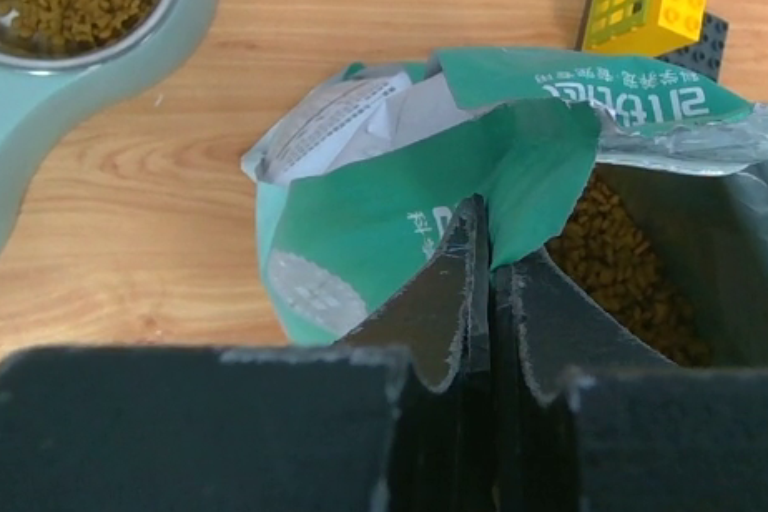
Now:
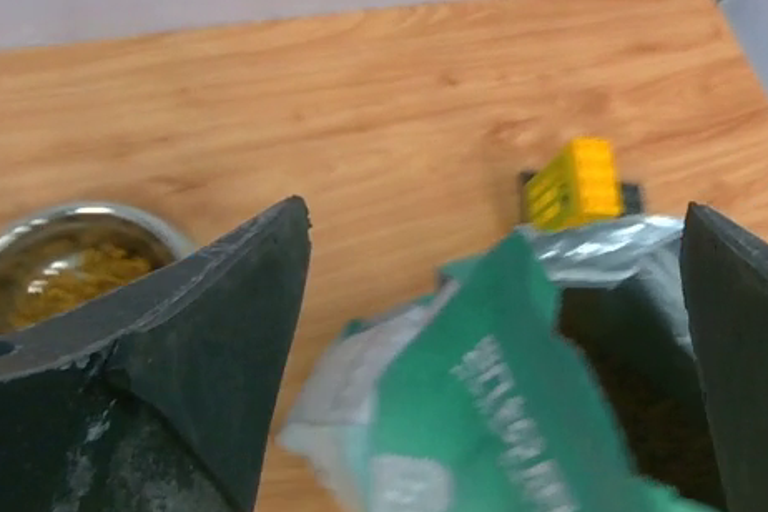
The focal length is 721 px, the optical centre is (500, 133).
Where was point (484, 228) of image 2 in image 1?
[535, 12]
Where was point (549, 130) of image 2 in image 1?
out of view
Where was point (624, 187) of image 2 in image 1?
[709, 18]
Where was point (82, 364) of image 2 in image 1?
on the gripper
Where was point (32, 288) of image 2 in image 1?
out of view
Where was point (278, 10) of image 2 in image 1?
out of view
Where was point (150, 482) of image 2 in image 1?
on the gripper
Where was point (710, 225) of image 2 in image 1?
on the gripper
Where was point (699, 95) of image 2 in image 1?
out of view
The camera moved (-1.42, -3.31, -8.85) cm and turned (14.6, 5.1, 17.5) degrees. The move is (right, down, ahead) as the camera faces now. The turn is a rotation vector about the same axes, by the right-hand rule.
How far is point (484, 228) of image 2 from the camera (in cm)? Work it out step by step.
Same point in image 1: (535, 12)
Lens distortion: small
With the camera's turn undone = (535, 12) rotated by (-14.6, -5.1, -17.5) degrees = (462, 199)
Parallax in y = 199 - 228 = -29 px
Pixels from centre = 199 - 133 = 66 px
Depth = (focal length × move down - pixels from centre × move ahead) / parallax = (721 × (-3.31) - 66 × (-8.85)) / (-29) = (-2386.51 - (-584.1)) / (-29) = -1802.41 / (-29) = 62.2 cm
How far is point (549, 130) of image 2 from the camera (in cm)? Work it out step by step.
Same point in image 1: out of view, so can't triangulate
Estimated depth ≈ 70.3 cm
